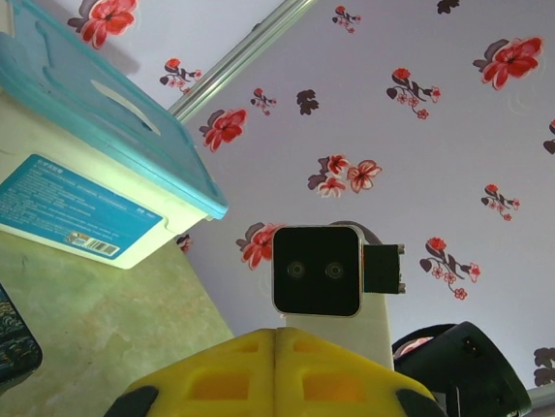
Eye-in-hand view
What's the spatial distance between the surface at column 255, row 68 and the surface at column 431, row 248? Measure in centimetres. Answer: 54.0 cm
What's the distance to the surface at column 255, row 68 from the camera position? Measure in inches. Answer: 34.0 in
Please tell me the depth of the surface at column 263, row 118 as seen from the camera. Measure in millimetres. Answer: 841 mm
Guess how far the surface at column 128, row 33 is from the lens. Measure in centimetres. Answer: 65.6 cm
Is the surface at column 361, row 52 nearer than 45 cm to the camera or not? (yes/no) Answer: no
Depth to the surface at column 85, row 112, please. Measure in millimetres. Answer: 365 mm
